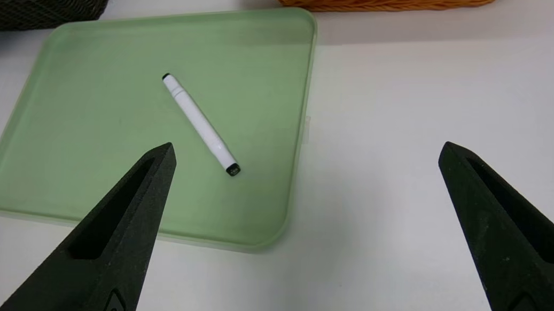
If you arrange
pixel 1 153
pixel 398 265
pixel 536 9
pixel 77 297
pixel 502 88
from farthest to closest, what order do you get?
pixel 1 153 > pixel 536 9 > pixel 502 88 > pixel 398 265 > pixel 77 297

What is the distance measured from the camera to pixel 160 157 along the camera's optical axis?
108mm

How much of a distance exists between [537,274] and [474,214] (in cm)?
2.8

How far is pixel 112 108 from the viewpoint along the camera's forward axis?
41.8 cm

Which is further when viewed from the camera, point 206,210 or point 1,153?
point 1,153

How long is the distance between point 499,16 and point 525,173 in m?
0.164

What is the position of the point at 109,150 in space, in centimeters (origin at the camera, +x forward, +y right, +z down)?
(39.4, -19.1, -0.6)

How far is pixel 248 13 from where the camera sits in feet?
1.357

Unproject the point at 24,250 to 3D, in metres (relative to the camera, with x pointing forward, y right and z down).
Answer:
(0.370, -0.275, 0.104)

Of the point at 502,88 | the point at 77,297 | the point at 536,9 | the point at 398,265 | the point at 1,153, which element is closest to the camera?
the point at 77,297

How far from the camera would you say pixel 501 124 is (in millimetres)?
300

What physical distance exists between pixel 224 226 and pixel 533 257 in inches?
10.90

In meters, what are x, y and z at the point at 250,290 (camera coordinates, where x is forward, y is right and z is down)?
(0.296, -0.023, 0.118)

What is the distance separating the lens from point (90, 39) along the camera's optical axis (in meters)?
0.477

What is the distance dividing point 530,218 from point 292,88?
0.299 meters

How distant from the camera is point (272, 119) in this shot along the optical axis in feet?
1.172

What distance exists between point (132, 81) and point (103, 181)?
12.9 cm

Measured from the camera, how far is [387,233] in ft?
0.942

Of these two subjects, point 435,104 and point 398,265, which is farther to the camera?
point 435,104

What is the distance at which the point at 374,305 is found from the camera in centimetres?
26.8

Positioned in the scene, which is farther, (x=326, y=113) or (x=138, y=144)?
(x=138, y=144)

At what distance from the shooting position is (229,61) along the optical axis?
401 millimetres

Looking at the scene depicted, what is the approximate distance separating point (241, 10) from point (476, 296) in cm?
38.6
